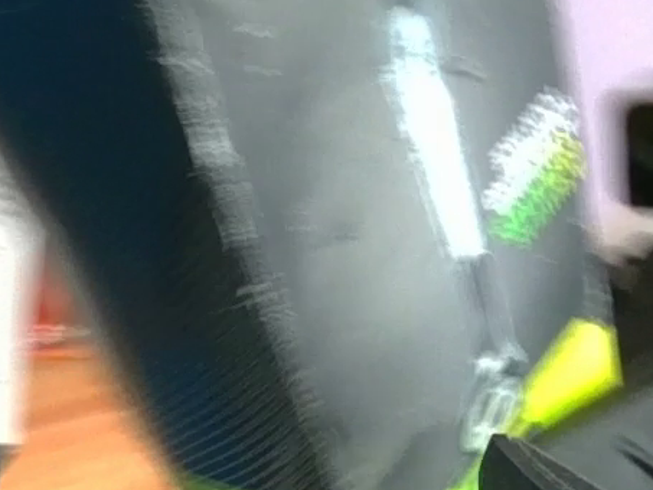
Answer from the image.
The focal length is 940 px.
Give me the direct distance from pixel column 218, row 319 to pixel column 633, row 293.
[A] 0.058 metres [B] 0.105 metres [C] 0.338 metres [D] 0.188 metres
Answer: D
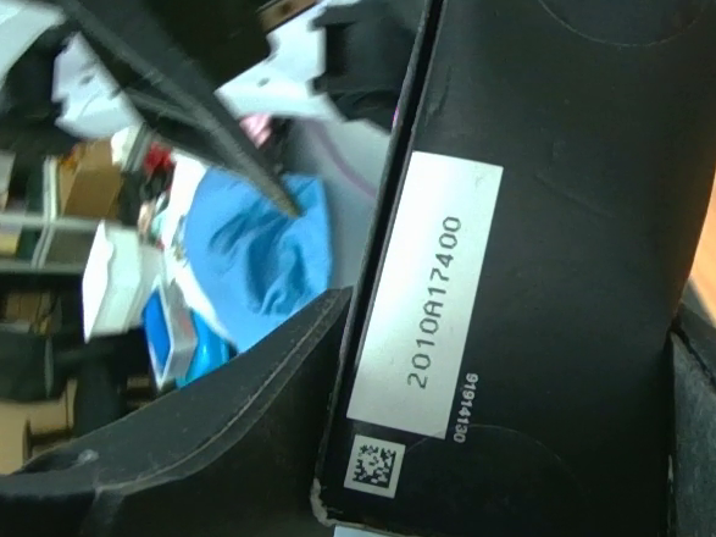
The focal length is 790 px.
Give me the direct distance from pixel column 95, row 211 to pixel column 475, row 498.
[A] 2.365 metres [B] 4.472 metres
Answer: B
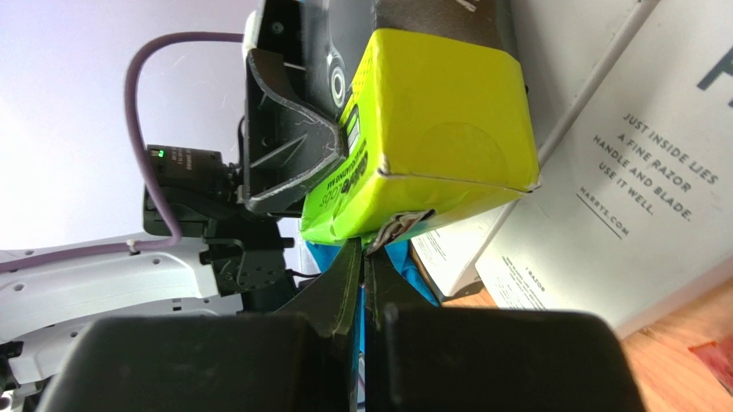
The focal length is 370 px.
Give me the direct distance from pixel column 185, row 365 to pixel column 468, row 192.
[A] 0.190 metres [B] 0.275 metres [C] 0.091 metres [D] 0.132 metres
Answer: C
